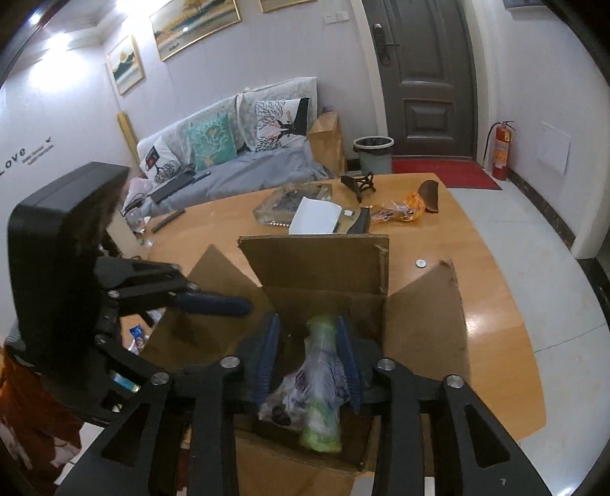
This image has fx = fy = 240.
Of the two, point (442,287) and point (487,212), which one is farther back?

point (487,212)

What distance is there between point (306,271) and point (487,212)?

1.471 m

how far away is point (260,69) from the camera in this shot

1.282 m

Which is farther from the spot the photo was taken from, point (435,303) or point (209,254)?

point (209,254)

Which one is closer to the lens, point (332,397) or point (306,271), in this image?

point (332,397)

Next, the distance between point (209,254) and point (435,303).

0.201 m

